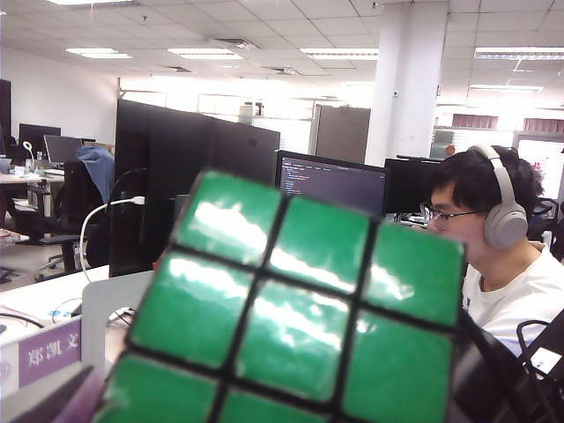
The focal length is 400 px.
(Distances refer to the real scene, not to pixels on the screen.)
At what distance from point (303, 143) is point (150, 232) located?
5.274 meters

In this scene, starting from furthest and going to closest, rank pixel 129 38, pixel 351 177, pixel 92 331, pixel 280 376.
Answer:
1. pixel 129 38
2. pixel 351 177
3. pixel 92 331
4. pixel 280 376

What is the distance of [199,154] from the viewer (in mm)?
1194

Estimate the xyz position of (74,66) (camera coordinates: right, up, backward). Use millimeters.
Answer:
(-3568, 2425, -6673)

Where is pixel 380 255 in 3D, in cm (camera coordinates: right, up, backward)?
(1.8, -0.9, -8.0)

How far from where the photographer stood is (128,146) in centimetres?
104.3

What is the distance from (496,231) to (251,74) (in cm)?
615.3

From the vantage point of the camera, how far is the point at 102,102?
6.749 m

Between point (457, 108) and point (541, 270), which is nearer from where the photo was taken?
point (541, 270)

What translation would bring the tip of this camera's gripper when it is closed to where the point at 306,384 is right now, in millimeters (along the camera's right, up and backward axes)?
(12, 8, 25)

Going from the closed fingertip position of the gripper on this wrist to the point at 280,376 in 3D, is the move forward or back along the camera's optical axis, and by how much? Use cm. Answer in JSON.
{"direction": "back", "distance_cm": 2.4}

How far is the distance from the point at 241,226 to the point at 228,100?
676.0 cm

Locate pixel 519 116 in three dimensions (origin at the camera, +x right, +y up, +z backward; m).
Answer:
(3.570, 1.489, -6.247)

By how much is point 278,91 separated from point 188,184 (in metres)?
5.640

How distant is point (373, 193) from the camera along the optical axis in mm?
1512

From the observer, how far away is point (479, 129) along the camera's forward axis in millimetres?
6300

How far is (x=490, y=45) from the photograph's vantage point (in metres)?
4.872

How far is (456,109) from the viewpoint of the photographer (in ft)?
21.310

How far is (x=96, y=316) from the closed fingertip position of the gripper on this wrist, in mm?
744

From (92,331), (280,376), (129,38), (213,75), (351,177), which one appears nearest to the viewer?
(280,376)

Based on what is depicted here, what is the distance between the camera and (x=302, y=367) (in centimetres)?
7.1

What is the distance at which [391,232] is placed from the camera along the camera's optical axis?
3.25 inches

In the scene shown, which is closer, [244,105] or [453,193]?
[453,193]

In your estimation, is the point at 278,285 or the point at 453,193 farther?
the point at 453,193

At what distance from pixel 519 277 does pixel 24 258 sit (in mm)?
4159

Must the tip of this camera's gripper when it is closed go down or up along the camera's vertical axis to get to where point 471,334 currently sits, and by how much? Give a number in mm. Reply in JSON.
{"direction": "down", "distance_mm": 35}
